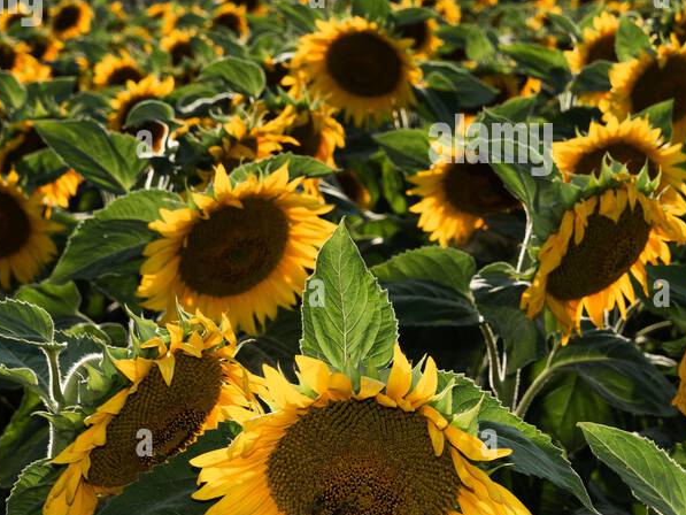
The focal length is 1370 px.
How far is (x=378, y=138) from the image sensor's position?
3.70m

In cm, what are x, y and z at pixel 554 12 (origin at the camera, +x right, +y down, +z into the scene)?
(94, -109, 599)

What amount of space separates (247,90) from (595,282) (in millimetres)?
1824

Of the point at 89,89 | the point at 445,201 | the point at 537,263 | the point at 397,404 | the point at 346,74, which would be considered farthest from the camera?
the point at 89,89

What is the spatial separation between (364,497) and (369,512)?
3 centimetres

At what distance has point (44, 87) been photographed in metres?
5.36

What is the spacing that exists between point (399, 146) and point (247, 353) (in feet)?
3.22

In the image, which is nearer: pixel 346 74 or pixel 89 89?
pixel 346 74

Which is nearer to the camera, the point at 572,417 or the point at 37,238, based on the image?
the point at 572,417

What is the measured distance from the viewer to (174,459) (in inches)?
66.7

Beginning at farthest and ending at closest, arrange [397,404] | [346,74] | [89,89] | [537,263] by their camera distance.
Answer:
[89,89]
[346,74]
[537,263]
[397,404]

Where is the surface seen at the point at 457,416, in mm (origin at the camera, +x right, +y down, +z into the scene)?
(128, 177, 1525)

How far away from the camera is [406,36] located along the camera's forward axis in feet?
17.8

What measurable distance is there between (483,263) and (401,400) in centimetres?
206

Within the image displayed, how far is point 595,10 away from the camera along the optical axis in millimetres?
6701

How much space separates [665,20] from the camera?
17.7 ft

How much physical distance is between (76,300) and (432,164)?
99 centimetres

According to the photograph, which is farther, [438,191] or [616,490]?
[438,191]

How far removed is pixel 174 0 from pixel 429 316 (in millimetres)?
13998

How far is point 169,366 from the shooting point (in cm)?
184

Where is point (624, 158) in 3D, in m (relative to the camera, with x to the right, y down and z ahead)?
(0.70, -0.25, 3.37)

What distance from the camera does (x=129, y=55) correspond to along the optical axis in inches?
248

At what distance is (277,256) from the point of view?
2.91 m
